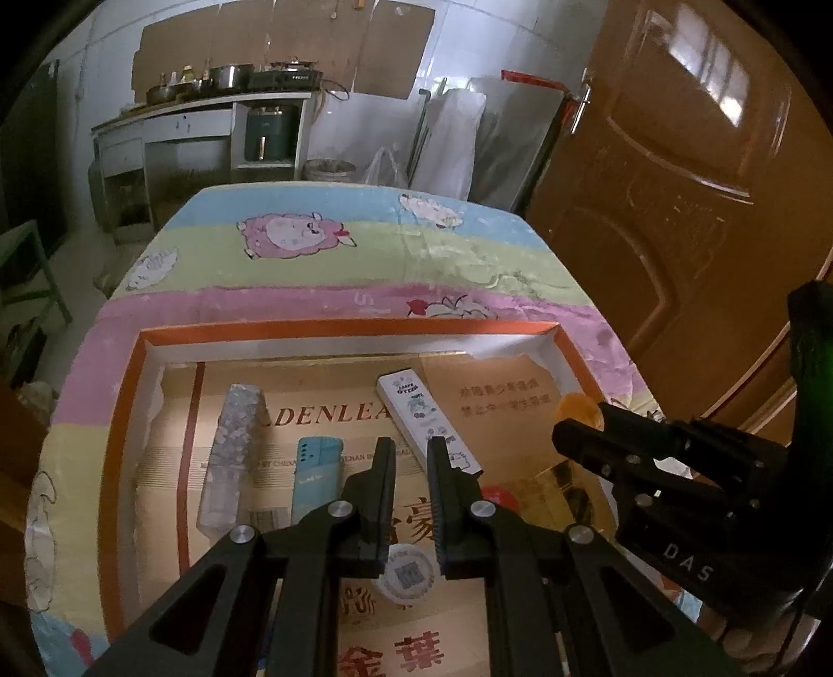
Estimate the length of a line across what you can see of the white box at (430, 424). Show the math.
Real size ≈ 2.6 cm
Edges: (406, 441), (444, 415)
Size in pixels = √((444 − 406)² + (441 − 415)²) = 46 px
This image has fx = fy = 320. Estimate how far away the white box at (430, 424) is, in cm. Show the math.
Depth = focal length × real size ÷ size in pixels = 320 × 2.6 ÷ 46 = 18.1 cm
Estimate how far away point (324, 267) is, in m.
0.27
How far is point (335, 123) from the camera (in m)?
1.37
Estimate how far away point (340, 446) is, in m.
0.15
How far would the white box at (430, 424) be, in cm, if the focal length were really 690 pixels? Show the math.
Depth = focal length × real size ÷ size in pixels = 690 × 2.6 ÷ 46 = 39.0 cm
